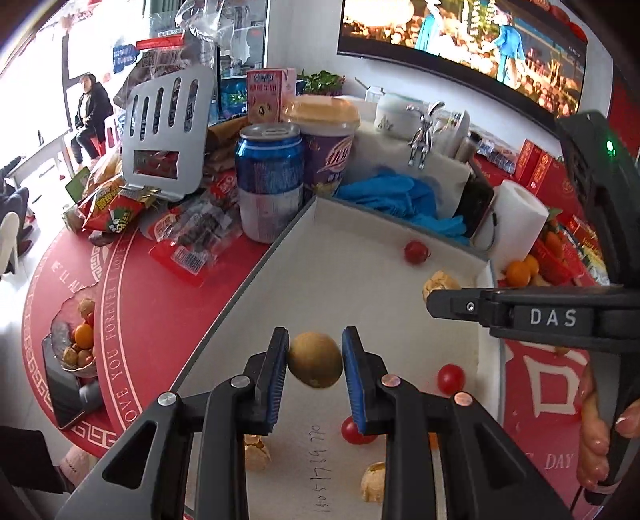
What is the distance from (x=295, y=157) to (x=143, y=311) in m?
0.192

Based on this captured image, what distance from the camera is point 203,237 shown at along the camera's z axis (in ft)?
0.740

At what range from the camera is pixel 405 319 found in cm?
19.8

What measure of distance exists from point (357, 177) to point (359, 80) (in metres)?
1.736

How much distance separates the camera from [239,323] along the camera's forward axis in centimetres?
16.9

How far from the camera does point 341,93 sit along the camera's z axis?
4.877ft

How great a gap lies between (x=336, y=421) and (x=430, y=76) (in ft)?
6.472

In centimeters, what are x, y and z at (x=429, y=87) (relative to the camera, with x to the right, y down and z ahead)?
(81.1, -131.0, 123.5)

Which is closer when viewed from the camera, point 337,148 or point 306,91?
point 337,148

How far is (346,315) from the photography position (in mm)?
195

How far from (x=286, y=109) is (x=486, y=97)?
187.5 cm

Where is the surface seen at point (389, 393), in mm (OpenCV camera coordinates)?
(24, 38, 69)

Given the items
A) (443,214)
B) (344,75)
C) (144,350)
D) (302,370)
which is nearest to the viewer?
(302,370)

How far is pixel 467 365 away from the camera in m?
0.170

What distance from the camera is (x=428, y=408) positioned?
65 millimetres

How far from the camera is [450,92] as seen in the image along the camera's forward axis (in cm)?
118.8

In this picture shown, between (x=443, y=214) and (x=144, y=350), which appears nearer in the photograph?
(x=144, y=350)

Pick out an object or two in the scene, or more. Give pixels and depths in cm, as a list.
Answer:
- blue can [268,176]: 19.0 cm
